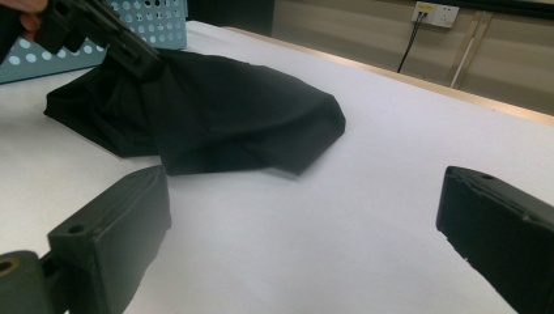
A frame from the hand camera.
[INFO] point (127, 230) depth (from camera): 0.064 m
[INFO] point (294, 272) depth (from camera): 0.157 m
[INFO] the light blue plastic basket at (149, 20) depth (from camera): 0.398 m
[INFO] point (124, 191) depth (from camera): 0.070 m
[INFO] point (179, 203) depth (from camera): 0.193 m
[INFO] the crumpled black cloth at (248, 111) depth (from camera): 0.249 m
